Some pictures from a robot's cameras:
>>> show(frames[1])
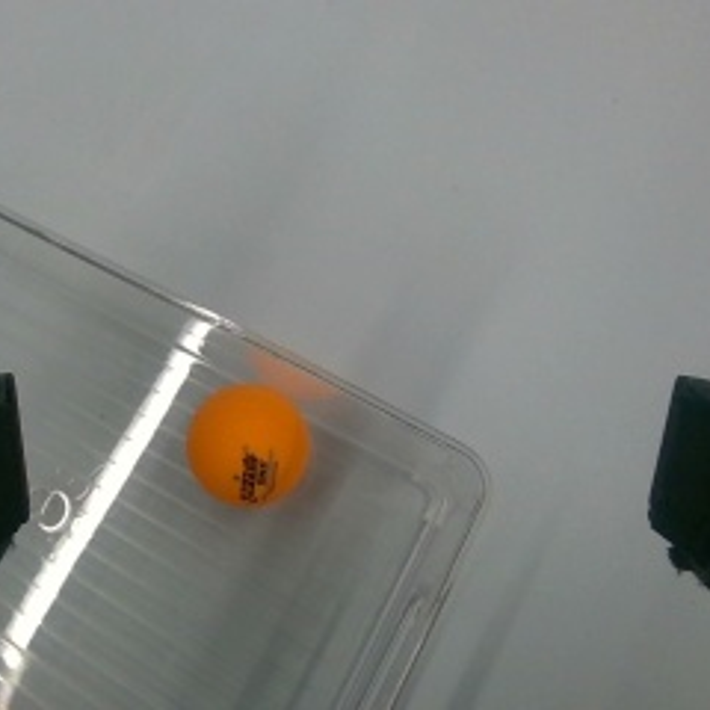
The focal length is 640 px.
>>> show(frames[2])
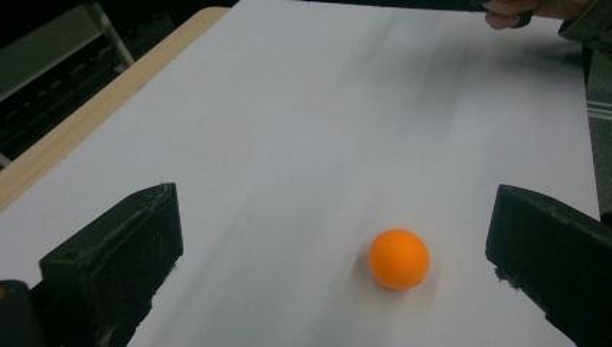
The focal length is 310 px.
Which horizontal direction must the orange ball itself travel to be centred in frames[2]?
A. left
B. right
A. left
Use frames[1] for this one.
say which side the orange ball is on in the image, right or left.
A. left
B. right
A. left
